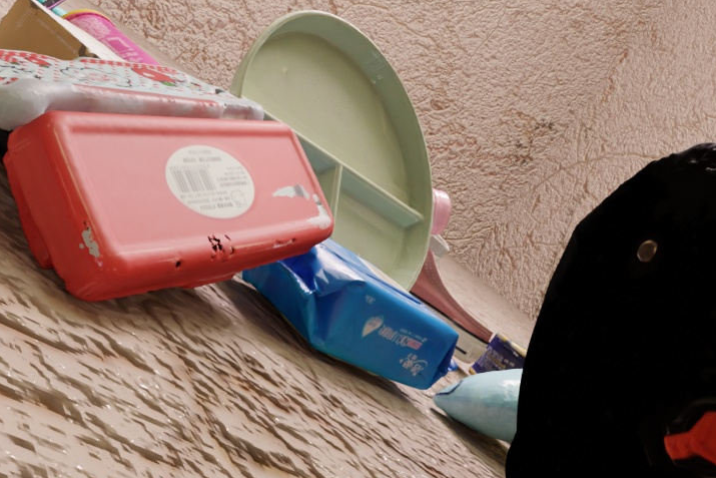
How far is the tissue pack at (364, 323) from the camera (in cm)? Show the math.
Edges: (271, 263), (433, 385)
True span ≈ 12.4 cm
Span in pixels = sqrt((433 - 271)^2 + (385 - 263)^2) = 203 px
Focal length ≈ 920 px
Depth = focal length * true span / span in pixels = 920 * 12.4 / 203 = 56.2 cm
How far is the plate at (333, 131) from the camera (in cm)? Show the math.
Edges: (262, 31), (422, 268)
True span ≈ 21.0 cm
Span in pixels = sqrt((422 - 262)^2 + (268 - 31)^2) = 286 px
Depth = focal length * true span / span in pixels = 920 * 21.0 / 286 = 67.6 cm
